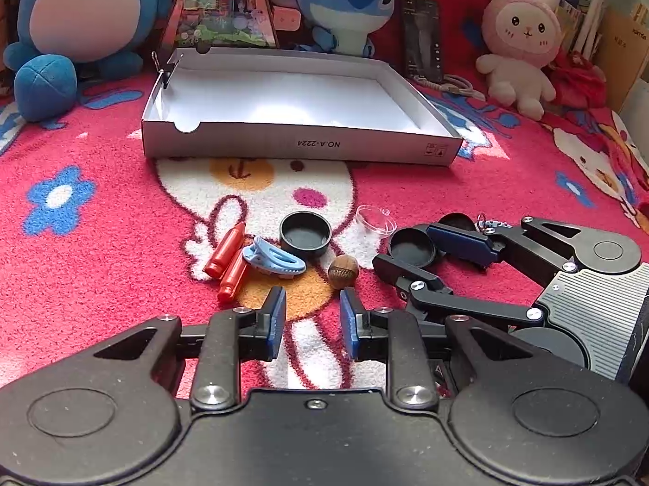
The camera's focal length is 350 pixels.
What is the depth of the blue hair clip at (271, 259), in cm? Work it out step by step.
Physical size ~ 3.5 cm
Edge pixels: (246, 246), (297, 274)
Size in the image = sqrt((297 - 246)**2 + (274 - 246)**2) = 58 px
Depth = focal length * physical size / size in the image = 350 * 3.5 / 58 = 21.1 cm
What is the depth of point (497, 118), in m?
0.493
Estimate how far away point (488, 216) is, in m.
0.294
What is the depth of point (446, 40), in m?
0.569
